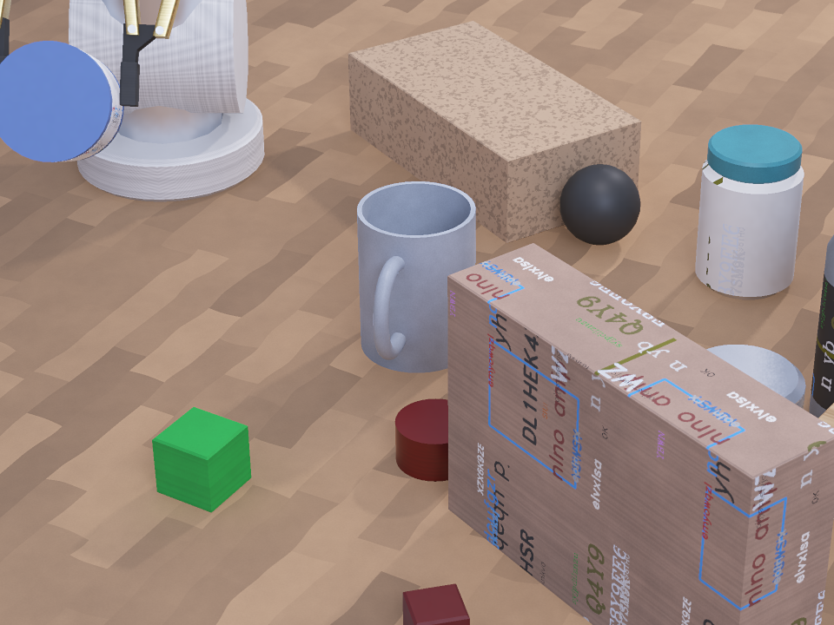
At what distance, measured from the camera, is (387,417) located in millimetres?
1223

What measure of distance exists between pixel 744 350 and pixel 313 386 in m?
0.31

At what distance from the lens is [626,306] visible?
1029 millimetres

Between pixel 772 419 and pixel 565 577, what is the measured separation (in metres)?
0.17

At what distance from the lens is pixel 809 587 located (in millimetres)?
968

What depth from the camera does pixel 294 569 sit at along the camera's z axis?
109.6cm

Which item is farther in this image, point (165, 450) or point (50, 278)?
point (50, 278)

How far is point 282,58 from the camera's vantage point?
1.69 metres

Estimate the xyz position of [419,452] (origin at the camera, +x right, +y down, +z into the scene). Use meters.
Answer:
(0.001, 0.082, 1.156)

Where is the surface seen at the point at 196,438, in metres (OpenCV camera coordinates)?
(-0.126, 0.072, 1.136)

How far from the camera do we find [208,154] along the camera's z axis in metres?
1.46

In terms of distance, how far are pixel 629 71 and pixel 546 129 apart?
0.874 ft

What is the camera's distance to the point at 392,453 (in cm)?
119.0

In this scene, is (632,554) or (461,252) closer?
(632,554)

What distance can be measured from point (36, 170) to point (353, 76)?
25.2 centimetres

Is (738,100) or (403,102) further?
(738,100)

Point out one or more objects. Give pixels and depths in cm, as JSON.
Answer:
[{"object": "cap", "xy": [423, 439], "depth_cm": 115.5}, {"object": "jar", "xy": [750, 212], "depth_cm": 129.6}]

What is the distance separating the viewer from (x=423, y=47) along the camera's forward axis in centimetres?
153.9
